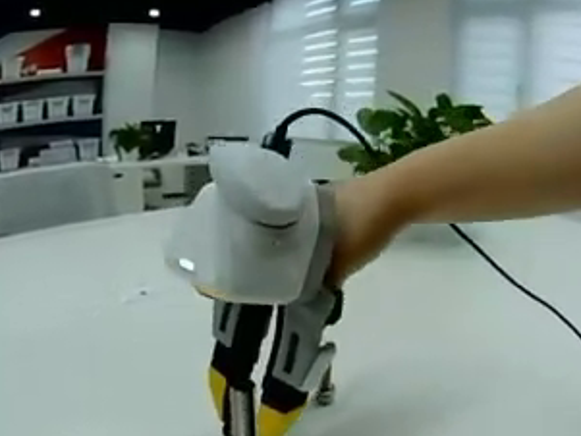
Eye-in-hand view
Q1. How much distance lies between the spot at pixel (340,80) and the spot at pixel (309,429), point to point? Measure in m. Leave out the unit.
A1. 3.284

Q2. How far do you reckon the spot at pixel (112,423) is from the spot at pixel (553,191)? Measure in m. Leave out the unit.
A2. 0.377

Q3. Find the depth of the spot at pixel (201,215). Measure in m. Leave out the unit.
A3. 0.194

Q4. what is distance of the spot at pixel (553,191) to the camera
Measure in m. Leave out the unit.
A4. 0.219

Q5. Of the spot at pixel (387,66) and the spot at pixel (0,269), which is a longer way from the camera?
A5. spot at pixel (387,66)

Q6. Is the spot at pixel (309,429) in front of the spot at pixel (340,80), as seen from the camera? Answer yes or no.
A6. yes

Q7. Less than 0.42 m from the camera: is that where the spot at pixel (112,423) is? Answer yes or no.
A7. yes

